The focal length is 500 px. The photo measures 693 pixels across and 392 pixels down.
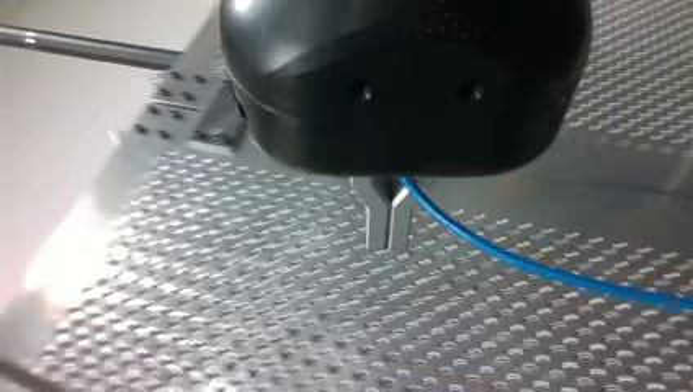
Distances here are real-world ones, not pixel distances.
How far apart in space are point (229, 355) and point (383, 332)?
0.12m

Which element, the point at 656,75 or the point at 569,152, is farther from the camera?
the point at 656,75

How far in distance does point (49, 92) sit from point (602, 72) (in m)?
0.67

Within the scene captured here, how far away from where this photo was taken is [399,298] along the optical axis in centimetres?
41.9

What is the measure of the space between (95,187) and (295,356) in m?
0.28

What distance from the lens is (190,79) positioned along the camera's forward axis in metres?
0.59

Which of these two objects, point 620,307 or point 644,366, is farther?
point 620,307

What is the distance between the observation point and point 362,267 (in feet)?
1.44

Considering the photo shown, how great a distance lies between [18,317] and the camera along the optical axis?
0.43 meters

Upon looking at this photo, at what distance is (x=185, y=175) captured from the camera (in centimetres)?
51.0

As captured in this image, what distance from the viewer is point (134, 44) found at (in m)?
0.68

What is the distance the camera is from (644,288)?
16.20 inches

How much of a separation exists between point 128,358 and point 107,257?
105 mm

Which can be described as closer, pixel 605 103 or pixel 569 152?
pixel 569 152

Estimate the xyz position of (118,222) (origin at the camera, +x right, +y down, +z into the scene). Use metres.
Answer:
(-0.225, 0.011, 0.481)

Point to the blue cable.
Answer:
[509, 255]

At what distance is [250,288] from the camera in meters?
0.43

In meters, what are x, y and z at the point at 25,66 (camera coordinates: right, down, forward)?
(-0.439, -0.195, 0.667)
